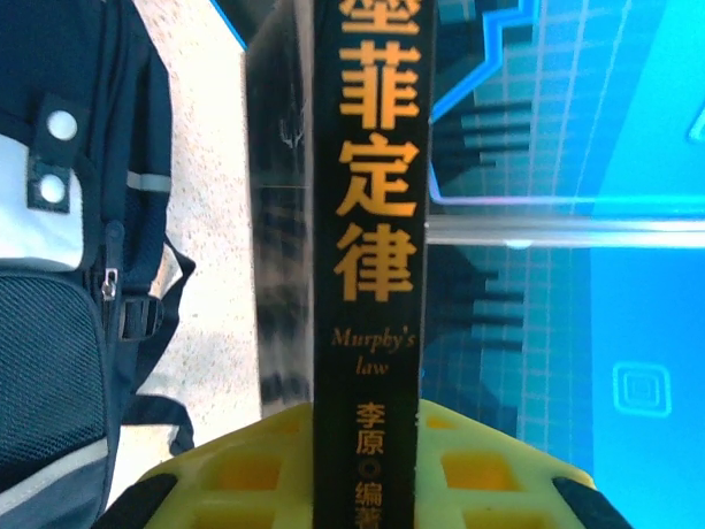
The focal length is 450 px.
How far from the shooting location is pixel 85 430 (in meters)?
0.235

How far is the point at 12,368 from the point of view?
20.6 cm

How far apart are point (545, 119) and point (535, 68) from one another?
0.292ft

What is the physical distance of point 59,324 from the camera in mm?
225

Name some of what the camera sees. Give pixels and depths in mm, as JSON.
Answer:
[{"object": "bag", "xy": [56, 274], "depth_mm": 227}]

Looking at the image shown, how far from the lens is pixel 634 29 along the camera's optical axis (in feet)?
1.373

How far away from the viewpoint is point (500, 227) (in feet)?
2.666

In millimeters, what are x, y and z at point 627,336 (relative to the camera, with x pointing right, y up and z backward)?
(441, -115, -709)

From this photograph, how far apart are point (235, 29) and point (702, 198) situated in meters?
0.693

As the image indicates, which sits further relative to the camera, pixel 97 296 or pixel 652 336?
pixel 652 336

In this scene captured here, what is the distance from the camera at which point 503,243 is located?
0.818 m

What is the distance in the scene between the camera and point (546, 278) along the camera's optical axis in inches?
30.62

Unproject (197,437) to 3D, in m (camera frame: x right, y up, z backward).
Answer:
(-0.149, -0.166, -0.428)

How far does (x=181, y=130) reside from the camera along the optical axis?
39.4cm

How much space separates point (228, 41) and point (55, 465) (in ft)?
1.313

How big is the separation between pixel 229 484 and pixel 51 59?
0.248m

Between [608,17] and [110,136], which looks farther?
[608,17]

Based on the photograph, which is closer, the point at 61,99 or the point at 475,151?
the point at 61,99
